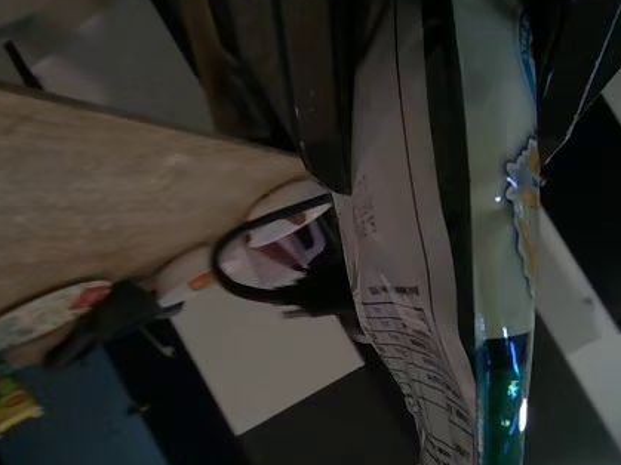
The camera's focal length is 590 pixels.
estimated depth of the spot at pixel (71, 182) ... 48 cm
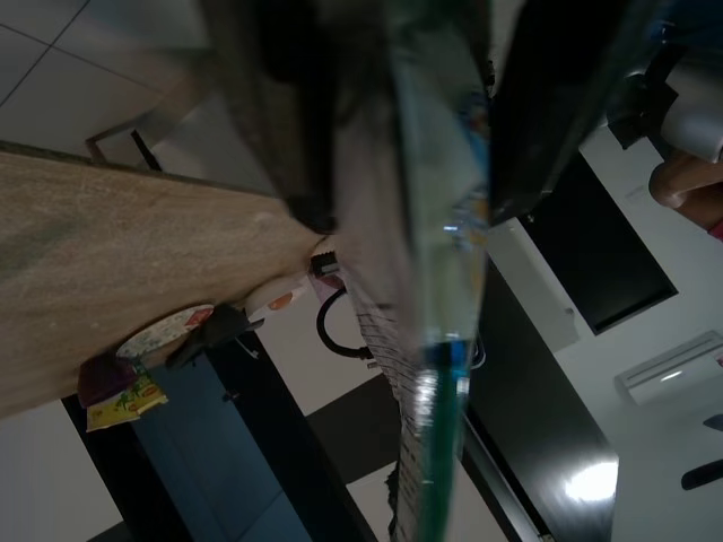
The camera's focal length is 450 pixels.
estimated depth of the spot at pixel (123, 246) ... 42 cm
